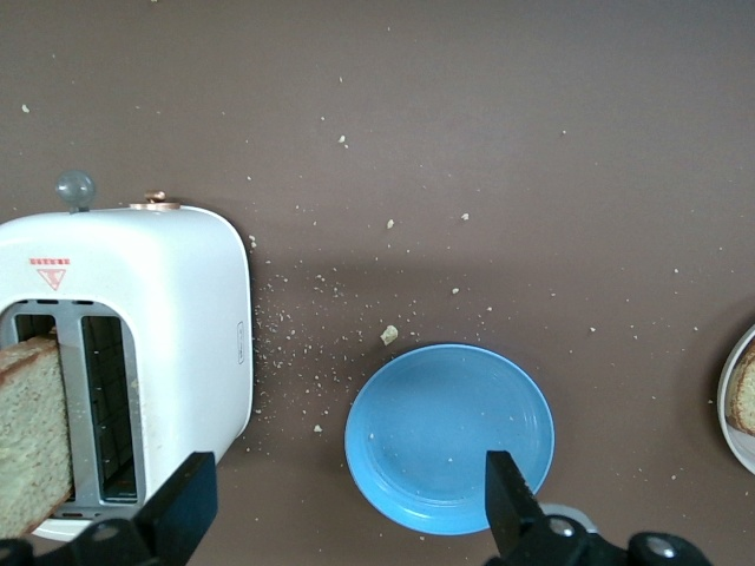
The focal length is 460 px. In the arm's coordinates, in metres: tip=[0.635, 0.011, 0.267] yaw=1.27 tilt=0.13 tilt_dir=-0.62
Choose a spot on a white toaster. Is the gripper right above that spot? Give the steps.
White toaster: at (166, 307)
Spot straight below the gripper: (381, 294)
Gap right in the picture ≈ -0.127 m
Gap up in the picture ≈ 0.028 m (measured parallel to the ground, though from here the point appears below the landing spot)
Picture right, in the arm's axes = (cos(yaw), sin(yaw)) = (cos(1.27), sin(1.27)) = (0.296, 0.955)
Picture up, in the arm's axes = (-sin(yaw), cos(yaw)) = (-0.955, 0.296)
Move = gap right * picture right + gap up * picture up = -0.127 * (0.296, 0.955) + 0.028 * (-0.955, 0.296) = (-0.064, -0.113) m
New position = tip + move = (0.635, 0.011) + (-0.064, -0.113) = (0.571, -0.102) m
Length of the move = sqrt((-0.064)^2 + (-0.113)^2) = 0.130 m
Lined up (within 0.02 m)? 0.130 >= 0.02, so no
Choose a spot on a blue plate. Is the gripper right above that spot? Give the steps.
Blue plate: at (448, 438)
Spot straight below the gripper: (381, 294)
Gap right in the picture ≈ 0.064 m
Gap up in the picture ≈ -0.145 m
Picture right, in the arm's axes = (cos(yaw), sin(yaw)) = (cos(1.27), sin(1.27)) = (0.296, 0.955)
Picture up, in the arm's axes = (-sin(yaw), cos(yaw)) = (-0.955, 0.296)
Move = gap right * picture right + gap up * picture up = 0.064 * (0.296, 0.955) + (-0.145) * (-0.955, 0.296) = (0.157, 0.018) m
New position = tip + move = (0.635, 0.011) + (0.157, 0.018) = (0.792, 0.029) m
Length of the move = sqrt(0.157^2 + 0.018^2) = 0.158 m
Lined up (within 0.02 m)? 0.158 >= 0.02, so no
